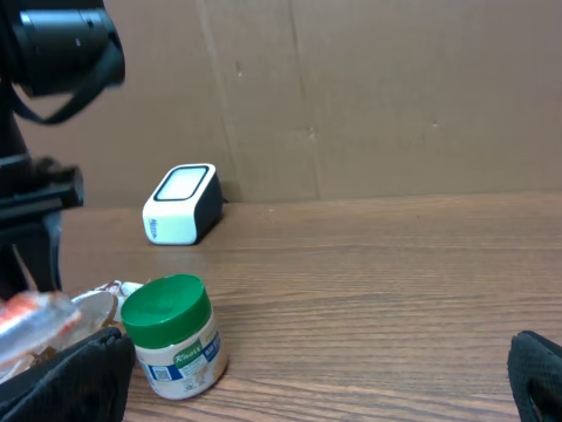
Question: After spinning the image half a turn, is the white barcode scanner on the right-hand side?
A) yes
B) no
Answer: A

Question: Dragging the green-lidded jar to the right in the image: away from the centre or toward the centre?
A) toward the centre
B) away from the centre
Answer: A

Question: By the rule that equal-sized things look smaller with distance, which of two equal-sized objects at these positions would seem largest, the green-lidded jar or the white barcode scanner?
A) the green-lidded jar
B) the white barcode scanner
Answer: A

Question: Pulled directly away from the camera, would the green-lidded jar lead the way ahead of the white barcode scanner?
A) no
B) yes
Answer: A

